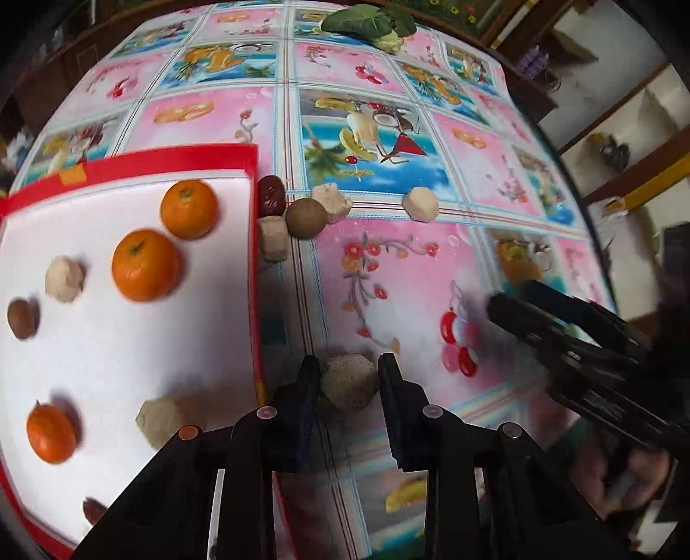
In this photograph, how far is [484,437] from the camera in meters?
0.067

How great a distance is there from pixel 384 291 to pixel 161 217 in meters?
0.130

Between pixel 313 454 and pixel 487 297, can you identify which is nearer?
pixel 313 454

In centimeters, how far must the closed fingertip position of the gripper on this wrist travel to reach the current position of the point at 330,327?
2.0

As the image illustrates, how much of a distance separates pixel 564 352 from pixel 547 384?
10.1 centimetres

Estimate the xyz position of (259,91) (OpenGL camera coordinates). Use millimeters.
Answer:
(-80, 182, -180)

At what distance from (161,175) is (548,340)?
0.253m

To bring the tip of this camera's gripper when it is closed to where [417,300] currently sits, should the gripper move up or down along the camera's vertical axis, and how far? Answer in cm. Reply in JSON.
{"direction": "up", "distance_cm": 3.0}

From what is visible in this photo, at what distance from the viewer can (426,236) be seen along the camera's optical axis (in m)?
0.175

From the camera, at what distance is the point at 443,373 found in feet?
0.484

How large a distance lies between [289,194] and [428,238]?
0.096m

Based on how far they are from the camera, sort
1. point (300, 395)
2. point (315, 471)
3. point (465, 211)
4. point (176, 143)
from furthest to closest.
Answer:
1. point (465, 211)
2. point (176, 143)
3. point (315, 471)
4. point (300, 395)

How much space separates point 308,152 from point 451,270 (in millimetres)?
129

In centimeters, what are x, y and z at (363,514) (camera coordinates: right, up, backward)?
(0.9, -12.1, -10.9)

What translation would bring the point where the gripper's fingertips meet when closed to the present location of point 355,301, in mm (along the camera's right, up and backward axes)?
(5, 30, -15)

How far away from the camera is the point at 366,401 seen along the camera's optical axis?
0.115m

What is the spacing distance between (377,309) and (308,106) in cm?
18.1

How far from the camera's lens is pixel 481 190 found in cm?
21.5

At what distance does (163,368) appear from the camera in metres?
0.100

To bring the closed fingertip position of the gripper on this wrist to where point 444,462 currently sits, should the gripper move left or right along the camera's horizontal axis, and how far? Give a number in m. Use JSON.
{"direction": "right", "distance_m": 0.025}

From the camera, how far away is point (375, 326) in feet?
0.473

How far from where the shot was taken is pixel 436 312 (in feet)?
0.520

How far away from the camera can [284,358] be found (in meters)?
0.125

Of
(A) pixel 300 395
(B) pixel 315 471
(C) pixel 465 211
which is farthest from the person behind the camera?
(C) pixel 465 211

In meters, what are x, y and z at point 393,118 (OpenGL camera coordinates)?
(0.044, 0.167, -0.213)

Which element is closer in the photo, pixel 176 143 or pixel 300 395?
pixel 300 395

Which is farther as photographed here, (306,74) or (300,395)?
(306,74)
